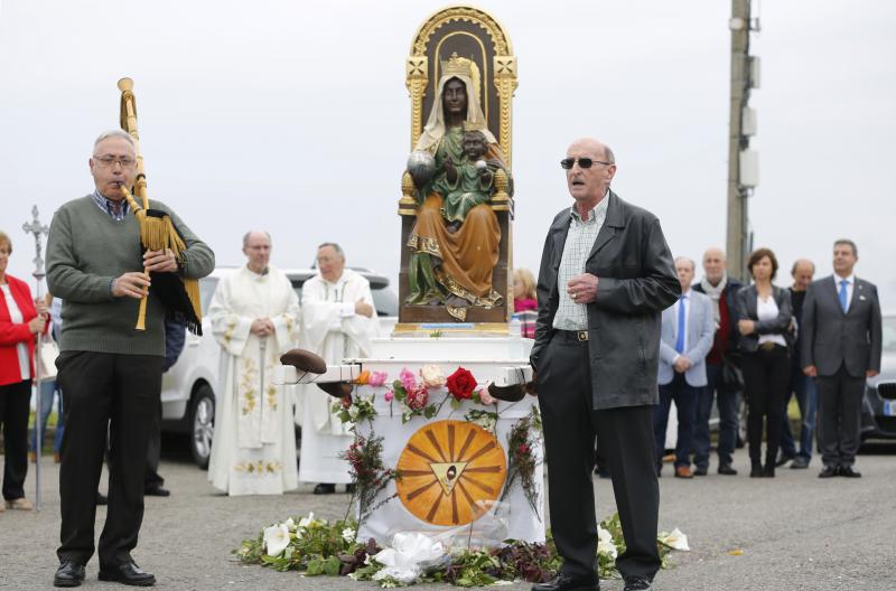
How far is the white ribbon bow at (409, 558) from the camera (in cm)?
735.5
